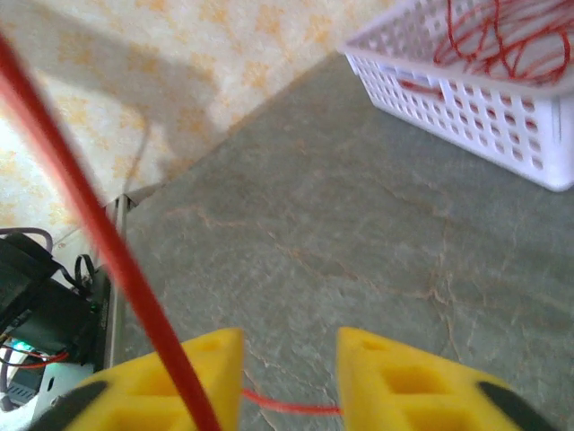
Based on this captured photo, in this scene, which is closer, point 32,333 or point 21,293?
point 21,293

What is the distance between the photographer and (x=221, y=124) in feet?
2.145

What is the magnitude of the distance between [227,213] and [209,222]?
0.025 meters

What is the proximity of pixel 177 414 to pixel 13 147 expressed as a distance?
0.665 m

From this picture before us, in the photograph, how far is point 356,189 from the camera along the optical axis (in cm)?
32.5

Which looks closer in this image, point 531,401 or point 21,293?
point 531,401

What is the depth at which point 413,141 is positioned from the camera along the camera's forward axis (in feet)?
1.086

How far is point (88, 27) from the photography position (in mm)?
517

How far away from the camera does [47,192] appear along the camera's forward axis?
600 mm

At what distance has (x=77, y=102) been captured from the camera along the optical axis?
0.556m

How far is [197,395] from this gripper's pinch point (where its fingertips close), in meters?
0.046

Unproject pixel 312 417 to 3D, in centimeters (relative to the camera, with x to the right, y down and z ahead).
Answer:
(1.3, 12.0, 20.4)

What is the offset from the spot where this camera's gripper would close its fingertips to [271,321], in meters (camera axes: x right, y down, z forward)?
(-0.015, 0.048, 0.175)

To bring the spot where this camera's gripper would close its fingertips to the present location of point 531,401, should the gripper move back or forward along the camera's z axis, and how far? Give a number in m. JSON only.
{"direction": "forward", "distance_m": 0.067}

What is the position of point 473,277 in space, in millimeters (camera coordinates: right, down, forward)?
(112, 40, 213)

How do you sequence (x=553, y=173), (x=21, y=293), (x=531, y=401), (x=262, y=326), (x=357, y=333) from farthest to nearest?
(x=21, y=293) > (x=262, y=326) > (x=553, y=173) > (x=531, y=401) > (x=357, y=333)

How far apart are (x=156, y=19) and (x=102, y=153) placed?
23.8cm

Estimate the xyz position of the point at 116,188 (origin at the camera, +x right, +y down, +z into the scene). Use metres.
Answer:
(-0.320, -0.045, 0.639)

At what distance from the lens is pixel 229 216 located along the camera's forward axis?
40.3 centimetres

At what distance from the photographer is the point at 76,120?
56.7 centimetres

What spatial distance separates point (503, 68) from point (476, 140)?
4.88 inches

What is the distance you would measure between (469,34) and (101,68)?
523 millimetres

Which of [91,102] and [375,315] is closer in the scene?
[375,315]

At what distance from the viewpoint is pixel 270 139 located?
49.1 centimetres

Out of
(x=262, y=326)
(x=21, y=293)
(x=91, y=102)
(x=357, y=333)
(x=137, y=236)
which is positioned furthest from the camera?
(x=91, y=102)

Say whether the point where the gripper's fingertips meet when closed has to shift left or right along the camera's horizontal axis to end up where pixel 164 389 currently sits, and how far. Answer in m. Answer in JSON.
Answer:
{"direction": "left", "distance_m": 0.026}

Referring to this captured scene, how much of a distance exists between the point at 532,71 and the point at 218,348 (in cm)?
35.7
